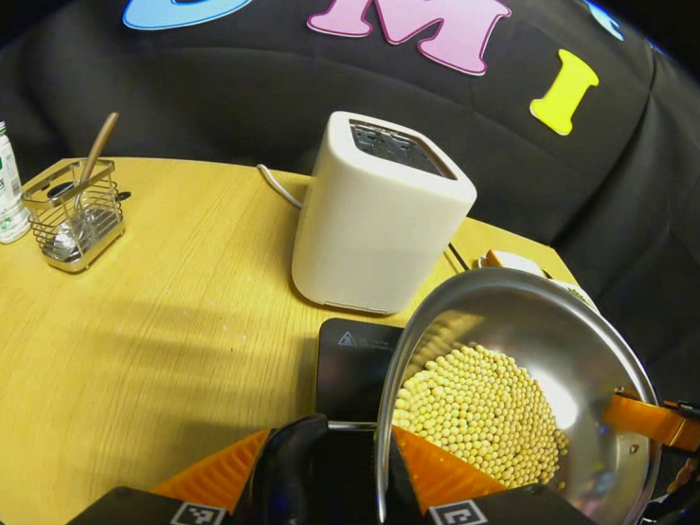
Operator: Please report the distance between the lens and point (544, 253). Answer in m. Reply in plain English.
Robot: Roughly 0.556m from the viewpoint.
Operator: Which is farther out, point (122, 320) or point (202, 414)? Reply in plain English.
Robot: Point (122, 320) is further away.
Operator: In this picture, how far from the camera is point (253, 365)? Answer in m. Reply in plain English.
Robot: Roughly 0.226m.
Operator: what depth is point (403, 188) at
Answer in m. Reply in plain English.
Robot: Point (403, 188) sits about 0.203m away.
